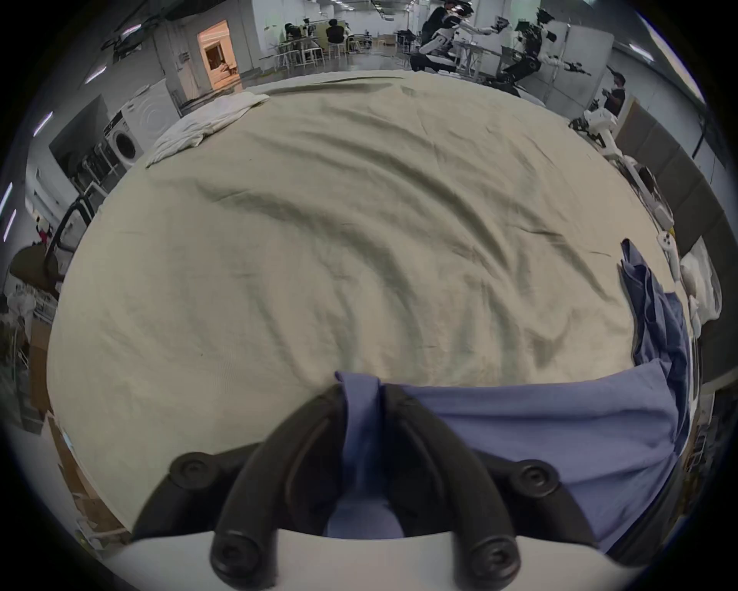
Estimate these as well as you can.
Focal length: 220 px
The depth at the point at (497,364) is 10.7 centimetres.
The point at (491,312) and the point at (259,372) sit about 14.0 centimetres from each other.
Measured point to point, the point at (497,364) and the point at (351,326) are 8.7 centimetres apart.
In camera coordinates, the point at (351,326) has a depth of 11.7 centimetres.
The camera is separated from the point at (423,333) by 11.5 centimetres.
